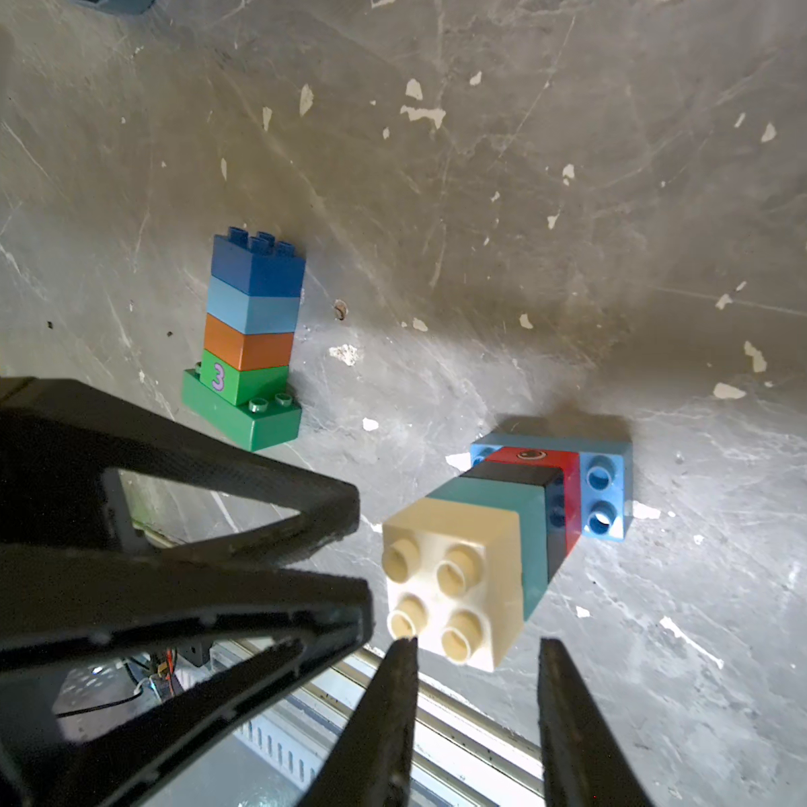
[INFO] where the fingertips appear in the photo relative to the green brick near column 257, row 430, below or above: below
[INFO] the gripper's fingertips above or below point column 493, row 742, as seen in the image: above
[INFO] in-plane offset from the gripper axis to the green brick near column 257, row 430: 11.4 cm to the left, 3.1 cm down
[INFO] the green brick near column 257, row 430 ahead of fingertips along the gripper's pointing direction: 14.8 cm
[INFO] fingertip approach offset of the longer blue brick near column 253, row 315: 16.2 cm
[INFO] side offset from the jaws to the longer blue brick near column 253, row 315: 11.0 cm to the left
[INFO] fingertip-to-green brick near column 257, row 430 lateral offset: 11.4 cm to the left
